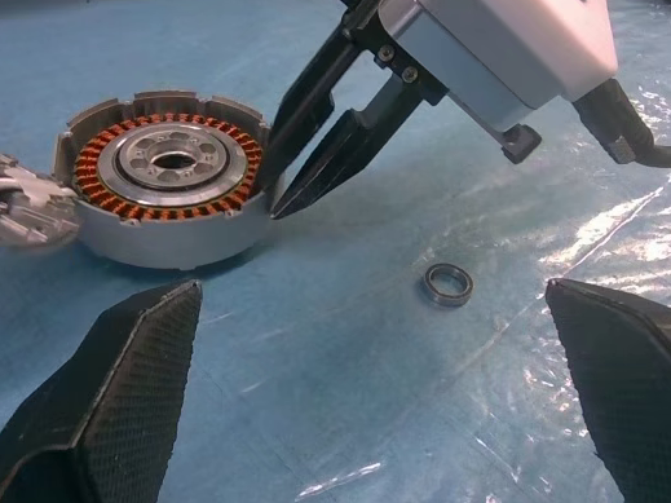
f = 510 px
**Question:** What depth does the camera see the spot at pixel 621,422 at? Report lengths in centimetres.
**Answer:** 8.1 cm

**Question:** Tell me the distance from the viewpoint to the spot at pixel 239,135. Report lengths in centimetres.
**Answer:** 22.6 cm

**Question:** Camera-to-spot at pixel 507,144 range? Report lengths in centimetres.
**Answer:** 17.9 cm

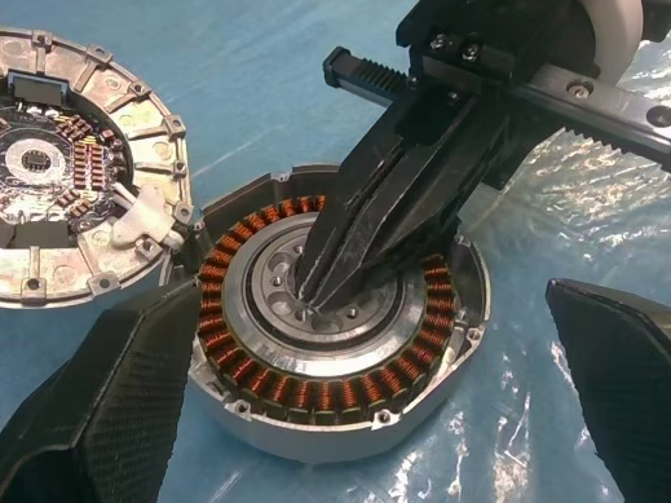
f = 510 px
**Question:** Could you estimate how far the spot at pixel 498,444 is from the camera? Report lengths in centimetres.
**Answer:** 15.1 cm

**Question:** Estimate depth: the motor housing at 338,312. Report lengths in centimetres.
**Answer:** 14.1 cm

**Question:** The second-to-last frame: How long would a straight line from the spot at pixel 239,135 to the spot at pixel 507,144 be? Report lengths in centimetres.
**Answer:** 11.4 cm

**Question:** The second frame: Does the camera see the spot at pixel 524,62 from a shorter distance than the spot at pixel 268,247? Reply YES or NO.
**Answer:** YES

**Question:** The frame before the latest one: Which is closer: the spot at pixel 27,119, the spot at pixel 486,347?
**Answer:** the spot at pixel 486,347

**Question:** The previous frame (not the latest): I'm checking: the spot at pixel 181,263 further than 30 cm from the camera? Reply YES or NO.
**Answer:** NO

